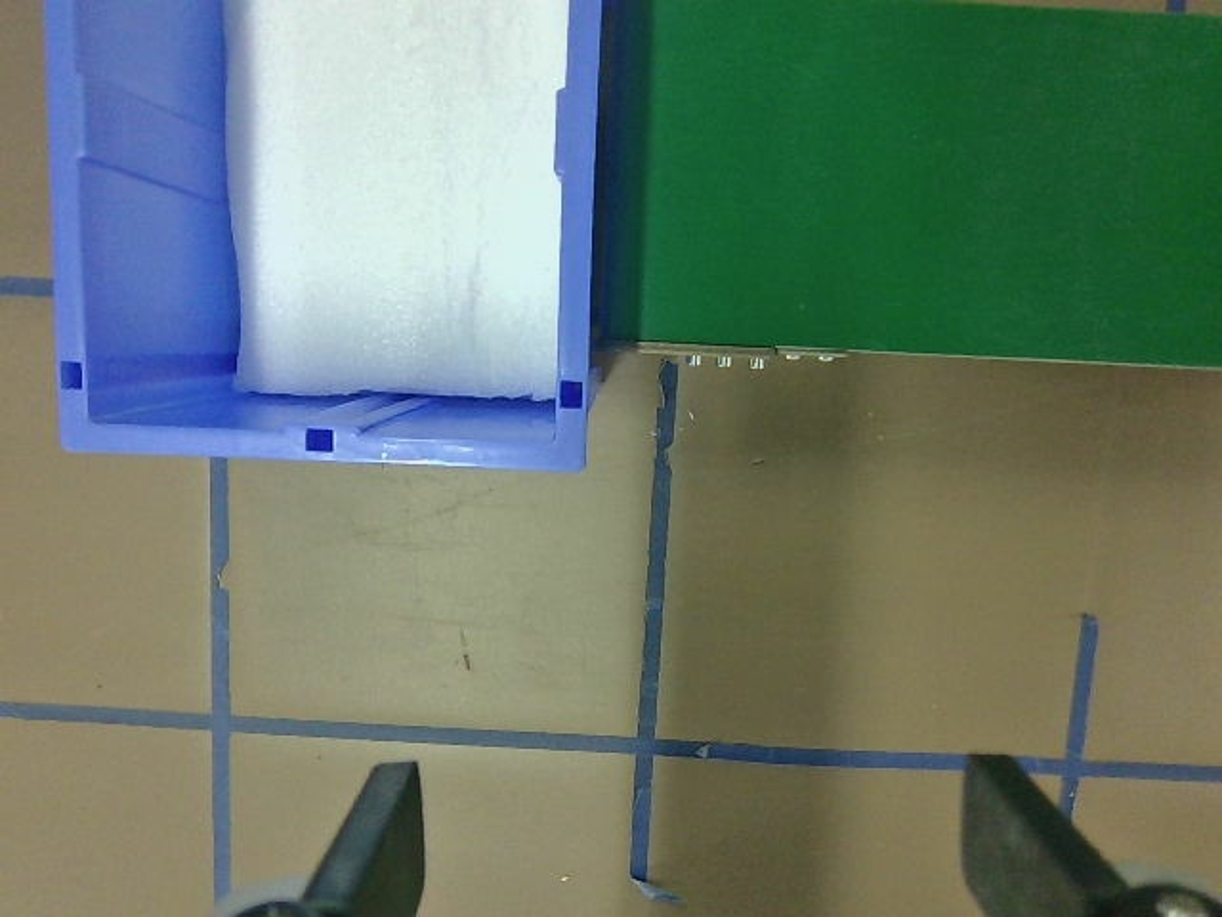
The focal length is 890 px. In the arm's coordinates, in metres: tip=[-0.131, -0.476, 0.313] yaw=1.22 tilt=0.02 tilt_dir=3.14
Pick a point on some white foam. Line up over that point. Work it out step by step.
White foam: pixel (401, 190)
Going straight down, the gripper lands at: (647, 509)
Error right in the picture ≈ -0.114 m
Error up in the picture ≈ 0.164 m
Picture right, in the arm's axes = (cos(yaw), sin(yaw)) = (cos(1.22), sin(1.22)) = (0.344, 0.939)
Picture up, in the arm's axes = (-sin(yaw), cos(yaw)) = (-0.939, 0.344)
Move = error right * picture right + error up * picture up = -0.114 * (0.344, 0.939) + 0.164 * (-0.939, 0.344) = (-0.193, -0.051) m
Goal = tip + move = (-0.131, -0.476) + (-0.193, -0.051) = (-0.324, -0.527) m
Length of the move = sqrt((-0.193)^2 + (-0.051)^2) = 0.200 m
Lined up already (within 0.02 m)? 0.200 >= 0.02, so no
